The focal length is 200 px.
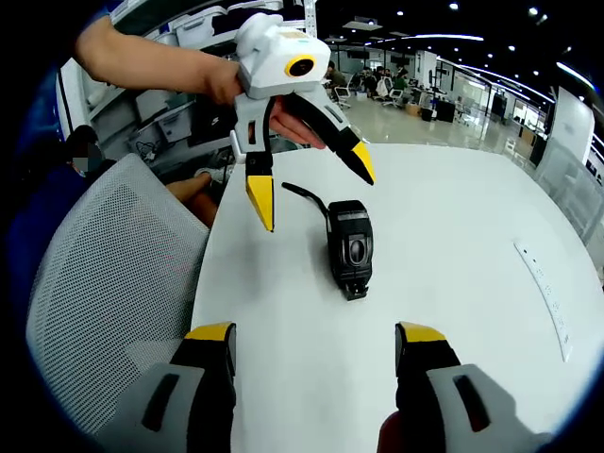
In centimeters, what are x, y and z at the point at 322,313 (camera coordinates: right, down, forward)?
(1.5, 9.3, 21.4)

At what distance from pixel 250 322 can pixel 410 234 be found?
0.845 ft

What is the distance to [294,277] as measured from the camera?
9.88 inches

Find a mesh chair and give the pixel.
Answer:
(105,302)

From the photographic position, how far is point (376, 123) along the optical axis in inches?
121.84

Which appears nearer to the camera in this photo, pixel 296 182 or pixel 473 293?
pixel 473 293

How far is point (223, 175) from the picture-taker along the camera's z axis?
89.1cm

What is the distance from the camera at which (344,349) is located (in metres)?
0.18

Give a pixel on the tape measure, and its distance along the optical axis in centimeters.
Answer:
(349,247), 20.1 centimeters

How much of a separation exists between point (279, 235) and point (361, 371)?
0.22 m

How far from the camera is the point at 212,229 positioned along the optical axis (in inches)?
12.99

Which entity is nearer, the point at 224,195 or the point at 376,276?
the point at 376,276

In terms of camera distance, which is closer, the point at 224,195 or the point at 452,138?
the point at 224,195

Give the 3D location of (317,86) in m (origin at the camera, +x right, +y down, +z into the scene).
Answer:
(0.009, -0.150, 0.168)

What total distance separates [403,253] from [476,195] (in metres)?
0.29

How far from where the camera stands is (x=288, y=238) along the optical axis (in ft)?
0.99

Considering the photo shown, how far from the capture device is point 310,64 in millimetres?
125

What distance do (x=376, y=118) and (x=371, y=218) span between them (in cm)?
387.9

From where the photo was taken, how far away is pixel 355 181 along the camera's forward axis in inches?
15.50
